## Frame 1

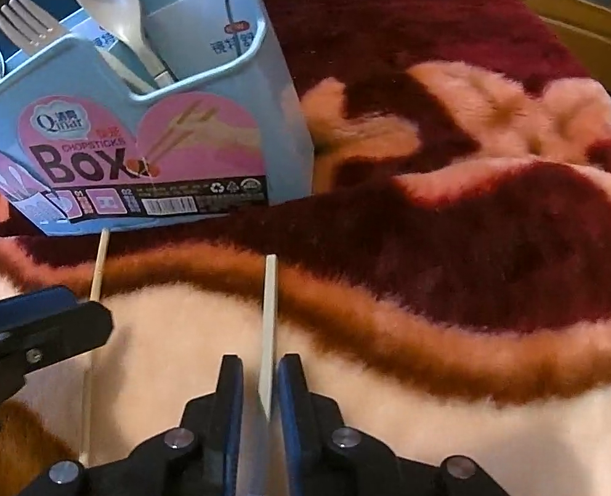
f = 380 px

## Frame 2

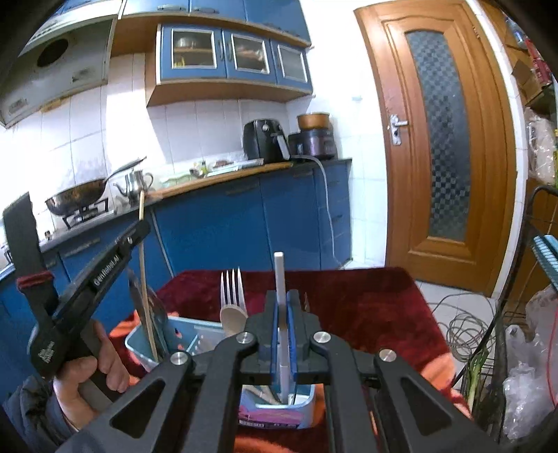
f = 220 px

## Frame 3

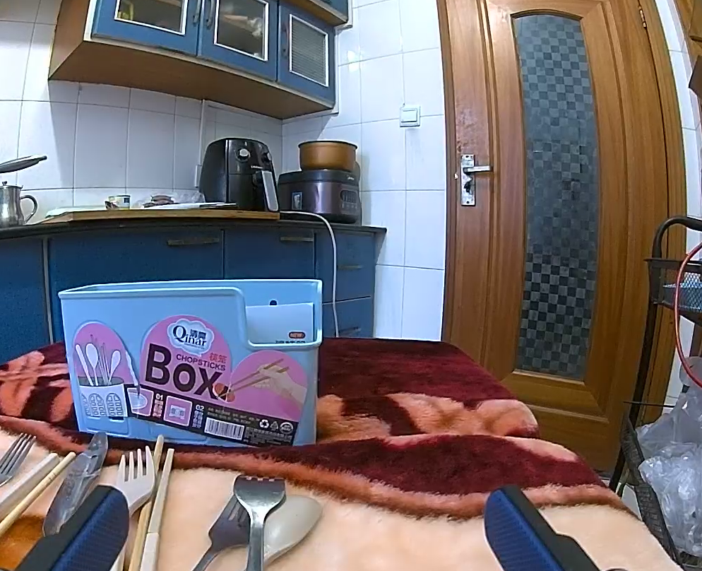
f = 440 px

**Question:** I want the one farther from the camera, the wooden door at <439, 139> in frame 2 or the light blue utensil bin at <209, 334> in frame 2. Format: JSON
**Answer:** {"estimate": "wooden door"}

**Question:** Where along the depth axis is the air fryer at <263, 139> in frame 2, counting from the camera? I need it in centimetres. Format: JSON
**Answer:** {"estimate_cm": 108.2}

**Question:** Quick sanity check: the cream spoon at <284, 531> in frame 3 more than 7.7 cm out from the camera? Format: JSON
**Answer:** {"estimate": true}

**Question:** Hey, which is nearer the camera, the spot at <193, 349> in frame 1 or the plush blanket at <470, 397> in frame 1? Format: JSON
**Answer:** {"estimate": "plush blanket at <470, 397> in frame 1"}

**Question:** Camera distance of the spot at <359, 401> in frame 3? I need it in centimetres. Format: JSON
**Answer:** {"estimate_cm": 35.2}

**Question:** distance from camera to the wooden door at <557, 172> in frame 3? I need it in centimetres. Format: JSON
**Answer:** {"estimate_cm": 128.7}

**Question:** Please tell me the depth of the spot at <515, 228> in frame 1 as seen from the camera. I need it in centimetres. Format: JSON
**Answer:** {"estimate_cm": 12.8}

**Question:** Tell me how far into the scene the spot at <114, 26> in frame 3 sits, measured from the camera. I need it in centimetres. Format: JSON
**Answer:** {"estimate_cm": 90.5}

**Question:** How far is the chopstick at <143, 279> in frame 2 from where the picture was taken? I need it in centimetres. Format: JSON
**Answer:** {"estimate_cm": 19.6}

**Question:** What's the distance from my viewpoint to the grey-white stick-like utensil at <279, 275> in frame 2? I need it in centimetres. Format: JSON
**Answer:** {"estimate_cm": 10.9}

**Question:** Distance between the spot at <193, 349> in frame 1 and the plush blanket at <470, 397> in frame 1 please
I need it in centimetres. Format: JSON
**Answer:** {"estimate_cm": 10.0}

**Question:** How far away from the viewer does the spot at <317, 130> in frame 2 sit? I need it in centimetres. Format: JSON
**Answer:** {"estimate_cm": 119.3}

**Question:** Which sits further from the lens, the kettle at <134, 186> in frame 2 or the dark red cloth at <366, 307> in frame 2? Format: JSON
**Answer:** {"estimate": "kettle"}

